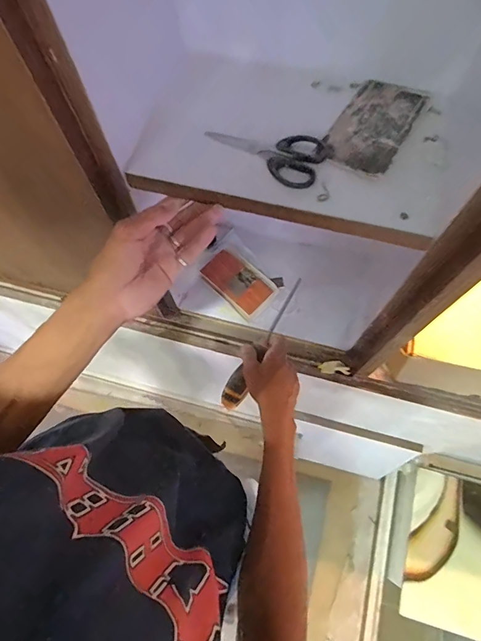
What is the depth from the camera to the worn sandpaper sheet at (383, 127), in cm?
42.8
